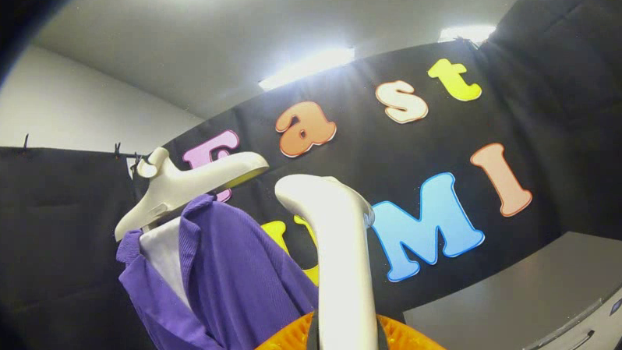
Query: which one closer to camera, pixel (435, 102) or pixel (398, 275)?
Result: pixel (398, 275)
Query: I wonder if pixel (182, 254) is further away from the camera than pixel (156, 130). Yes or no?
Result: no
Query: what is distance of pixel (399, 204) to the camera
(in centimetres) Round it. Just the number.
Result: 79
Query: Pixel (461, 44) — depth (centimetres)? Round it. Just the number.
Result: 92
